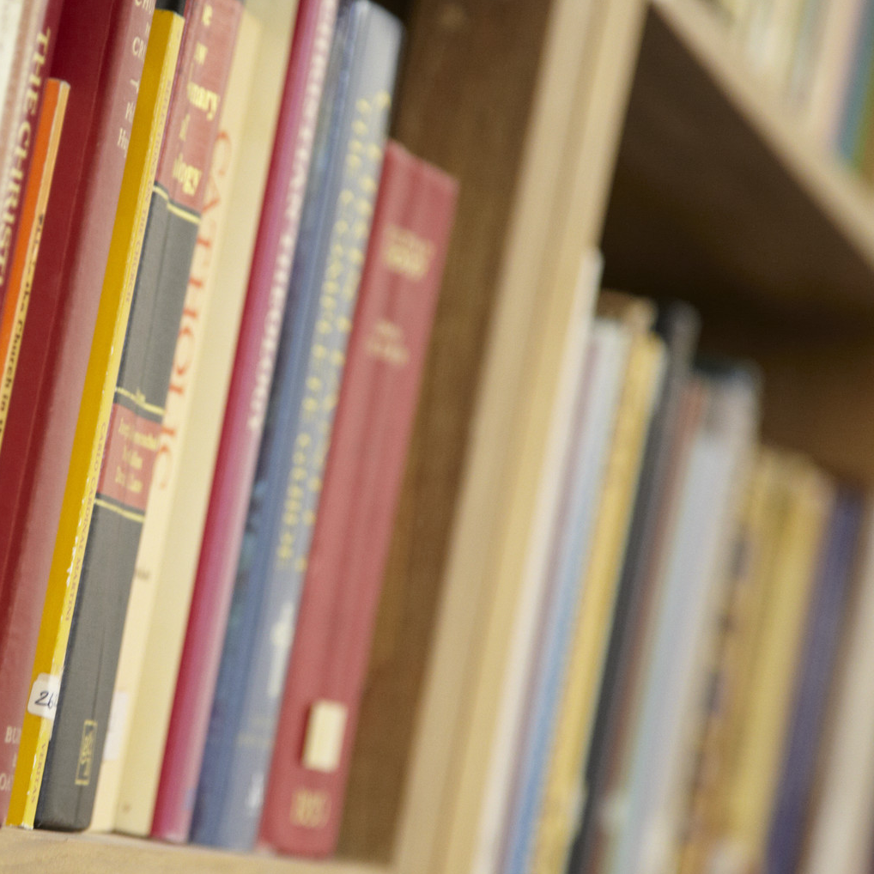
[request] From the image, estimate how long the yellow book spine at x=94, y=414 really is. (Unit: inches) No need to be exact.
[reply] 8 inches.
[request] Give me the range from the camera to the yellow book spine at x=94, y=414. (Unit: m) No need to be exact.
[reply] 0.66 metres.
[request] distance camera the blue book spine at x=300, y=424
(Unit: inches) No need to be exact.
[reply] 29 inches.
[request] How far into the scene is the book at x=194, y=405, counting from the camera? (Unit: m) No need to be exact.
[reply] 0.71 metres.
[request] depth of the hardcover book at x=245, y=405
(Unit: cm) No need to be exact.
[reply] 72 centimetres.
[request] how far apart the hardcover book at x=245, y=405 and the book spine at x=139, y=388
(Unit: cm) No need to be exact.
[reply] 5 centimetres.
